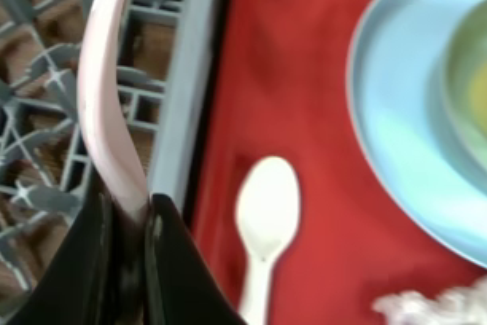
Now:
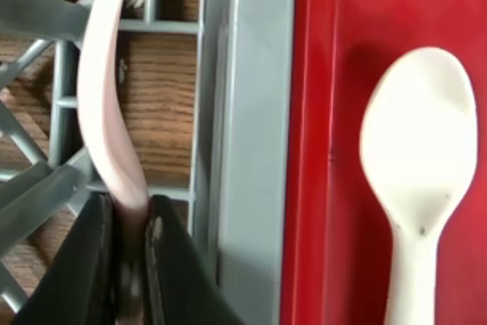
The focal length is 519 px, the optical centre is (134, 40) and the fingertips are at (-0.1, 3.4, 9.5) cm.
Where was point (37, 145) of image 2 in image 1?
[52, 181]
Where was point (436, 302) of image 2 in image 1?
[268, 301]
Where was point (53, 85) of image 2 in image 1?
[68, 148]
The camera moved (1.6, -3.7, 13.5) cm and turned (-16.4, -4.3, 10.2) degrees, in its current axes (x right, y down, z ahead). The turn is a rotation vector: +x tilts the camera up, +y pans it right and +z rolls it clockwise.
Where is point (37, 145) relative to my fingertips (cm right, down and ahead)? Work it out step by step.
Same point in image 1: (52, 181)
Lens distortion: small
Corrected for the turn = (52, 181) rotated by (16.4, 4.3, -10.2) degrees = (106, 38)
Disparity in y = 38 − 145 = -107 px
Pixels from centre = 38 − 40 = -2 px
Depth = (focal length × move down − pixels from centre × move ahead) ÷ disparity = (519 × (-3.7) − (-2) × 13.5) ÷ (-107) = (-1920.3 − (-27)) ÷ (-107) = -1893.3 ÷ (-107) = 17.7 cm
Right of the camera = (x − centre x) × depth ÷ focal length = (37 − 134) × 17.7 ÷ 519 = -3.3 cm
Down from the camera = (y − centre y) × depth ÷ focal length = (145 − 40) × 17.7 ÷ 519 = 3.6 cm
From the fingertips = (right, down, depth) − fingertips = (-3.3, 3.6, 17.7) − (-0.1, 3.4, 9.5) = (-3.2, 0.2, 8.2) cm
Is that point where the fingertips would close? no
